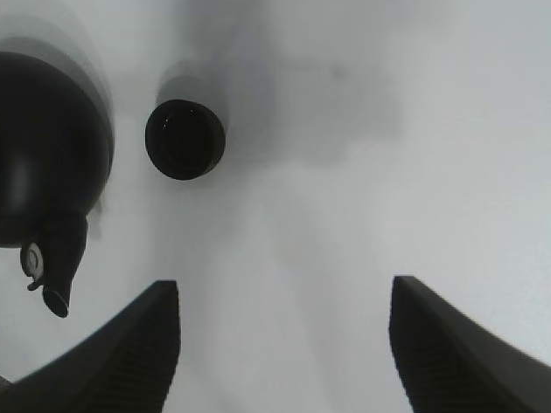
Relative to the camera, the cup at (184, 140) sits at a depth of 29 centimeters.
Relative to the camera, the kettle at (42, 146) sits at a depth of 24 centimeters.
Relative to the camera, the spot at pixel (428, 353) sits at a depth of 10 centimeters.
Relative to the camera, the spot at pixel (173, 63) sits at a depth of 29 centimeters.
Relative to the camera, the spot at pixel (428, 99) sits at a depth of 25 centimeters.
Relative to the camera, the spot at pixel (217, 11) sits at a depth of 28 centimeters.
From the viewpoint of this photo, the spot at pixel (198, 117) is 28 centimeters away.
